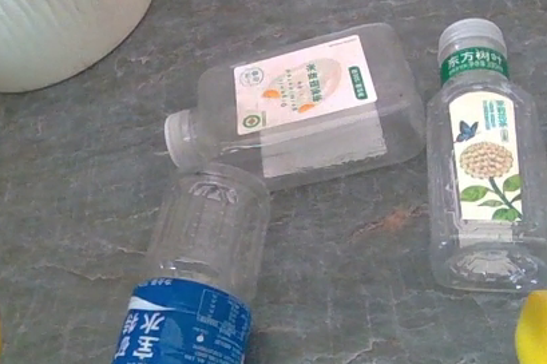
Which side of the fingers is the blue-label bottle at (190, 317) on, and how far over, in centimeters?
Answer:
left: 3.1 centimeters
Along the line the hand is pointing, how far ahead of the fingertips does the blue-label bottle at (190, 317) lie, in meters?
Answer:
around 0.112 meters
